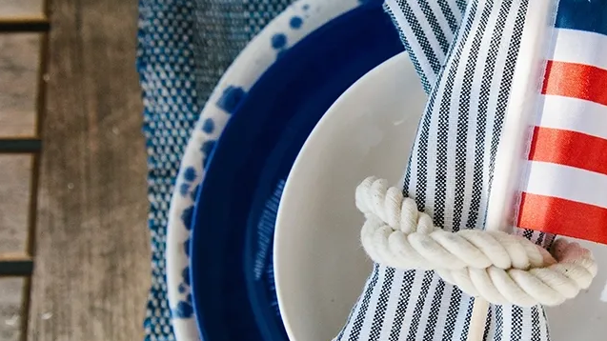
(1) Estimate the extra distance from the camera to the white ceramic bowl at 584,329 compared with the white rope napkin ring at 470,252. Give it in centimetres. Spell it out.
Solution: Eleven centimetres.
(2) Estimate the extra distance from the camera to the spot at pixel 107,41 compared with the spot at pixel 592,229. Give it in centimetres. Spell it out.
Solution: Fifteen centimetres.
(3) Estimate the extra distance from the camera to the spot at pixel 216,138 compared with the spot at pixel 565,199. Give it in centimetres. Spell it out.
Solution: Ten centimetres.
(4) Measure the white ceramic bowl at 584,329 to the white rope napkin ring at 470,252, straight line. Give it in centimetres. Spell it out.
Solution: Twelve centimetres.
